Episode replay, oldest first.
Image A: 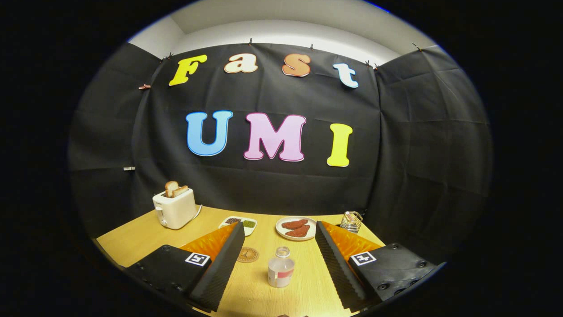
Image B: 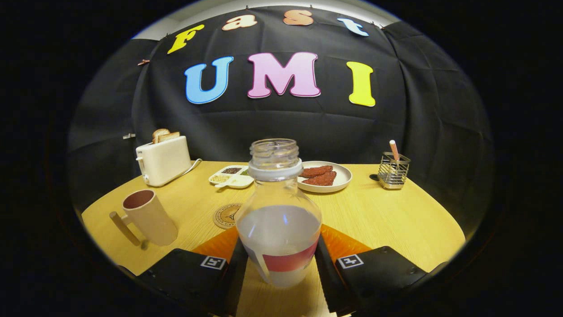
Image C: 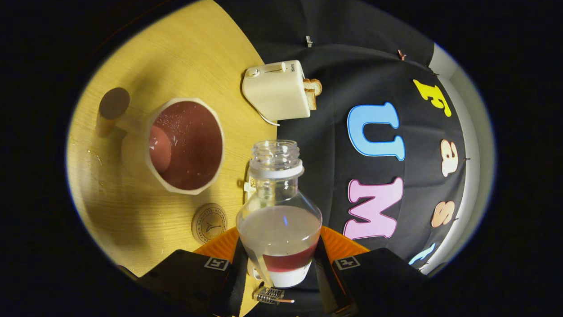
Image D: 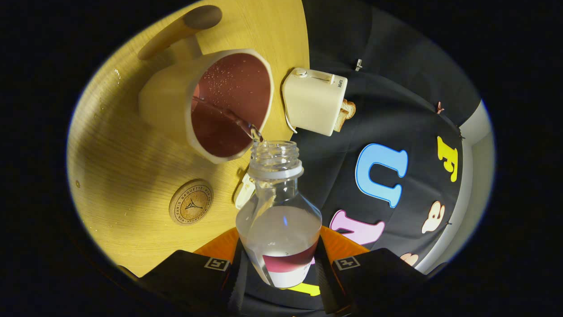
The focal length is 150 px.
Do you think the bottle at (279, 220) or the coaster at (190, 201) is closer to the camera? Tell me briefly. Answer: The bottle.
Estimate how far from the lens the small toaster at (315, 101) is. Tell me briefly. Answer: Roughly 32 cm.
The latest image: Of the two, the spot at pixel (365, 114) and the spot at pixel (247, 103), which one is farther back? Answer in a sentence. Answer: The spot at pixel (365, 114) is farther.
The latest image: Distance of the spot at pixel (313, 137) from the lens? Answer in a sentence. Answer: The depth is 66 cm.
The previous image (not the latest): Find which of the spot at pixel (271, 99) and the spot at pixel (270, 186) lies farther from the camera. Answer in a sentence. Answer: The spot at pixel (271, 99) is the more distant one.
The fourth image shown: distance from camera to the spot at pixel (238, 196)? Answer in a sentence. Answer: The depth is 30 cm.
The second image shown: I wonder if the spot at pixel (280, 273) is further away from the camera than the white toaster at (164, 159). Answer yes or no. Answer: No
